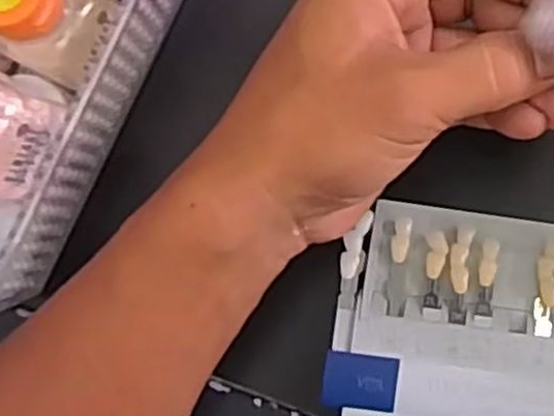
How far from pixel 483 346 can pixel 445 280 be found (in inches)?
1.32

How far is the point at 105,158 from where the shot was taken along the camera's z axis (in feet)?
1.260

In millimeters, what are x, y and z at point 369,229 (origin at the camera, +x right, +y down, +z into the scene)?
(42, 9, 353)

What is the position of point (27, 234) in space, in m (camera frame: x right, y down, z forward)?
(-0.088, 0.012, 0.340)

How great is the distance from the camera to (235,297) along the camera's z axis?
0.313 metres

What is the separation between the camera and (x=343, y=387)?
34.1cm

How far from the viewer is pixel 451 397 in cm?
33.0

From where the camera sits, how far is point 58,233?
0.370m

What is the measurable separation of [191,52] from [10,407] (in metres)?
0.175

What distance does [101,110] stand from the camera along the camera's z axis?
0.360 metres

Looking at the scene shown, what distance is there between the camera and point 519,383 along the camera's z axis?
0.324 meters

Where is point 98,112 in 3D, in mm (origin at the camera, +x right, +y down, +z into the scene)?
(-66, -37, 357)

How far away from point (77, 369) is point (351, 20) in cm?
15.9

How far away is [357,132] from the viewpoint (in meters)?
0.266

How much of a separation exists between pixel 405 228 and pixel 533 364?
0.084 m

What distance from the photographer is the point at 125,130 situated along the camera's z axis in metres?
0.389
